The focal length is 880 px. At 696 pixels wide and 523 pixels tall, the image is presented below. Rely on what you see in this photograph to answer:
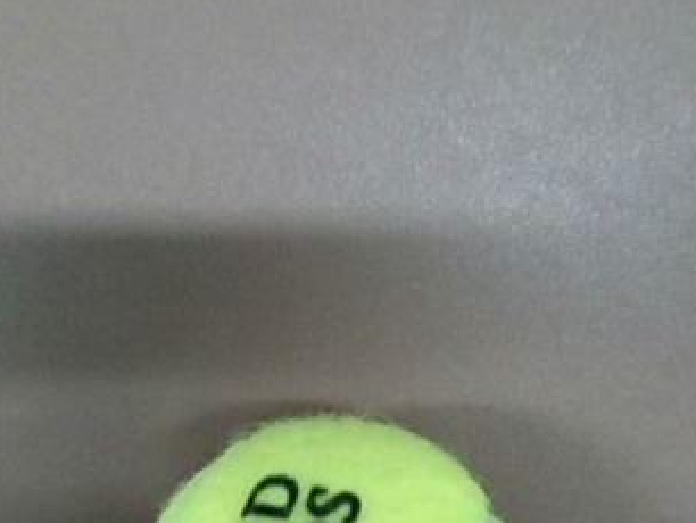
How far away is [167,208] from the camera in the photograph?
0.572 ft

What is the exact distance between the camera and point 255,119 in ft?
0.570

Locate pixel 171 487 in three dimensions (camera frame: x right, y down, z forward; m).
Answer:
(-0.035, 0.045, 0.176)

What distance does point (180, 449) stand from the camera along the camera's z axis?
0.576ft

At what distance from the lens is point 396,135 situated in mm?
173

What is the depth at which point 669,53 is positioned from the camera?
0.172m

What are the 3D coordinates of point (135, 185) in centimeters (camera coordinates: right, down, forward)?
(-4.1, -1.5, 17.4)

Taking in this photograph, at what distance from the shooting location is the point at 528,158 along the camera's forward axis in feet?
0.566

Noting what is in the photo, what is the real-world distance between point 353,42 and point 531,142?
0.040m

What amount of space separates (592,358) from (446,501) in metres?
0.056

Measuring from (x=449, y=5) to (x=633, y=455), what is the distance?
97 mm

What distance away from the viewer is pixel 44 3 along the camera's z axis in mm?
174

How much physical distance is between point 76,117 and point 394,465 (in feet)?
0.306

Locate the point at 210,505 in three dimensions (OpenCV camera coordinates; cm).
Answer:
(-2.0, 3.6, 13.1)

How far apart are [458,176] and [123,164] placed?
6.5cm

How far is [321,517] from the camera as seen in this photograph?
0.125 meters

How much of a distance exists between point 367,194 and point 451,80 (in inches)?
1.09

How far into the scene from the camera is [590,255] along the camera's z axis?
0.567ft
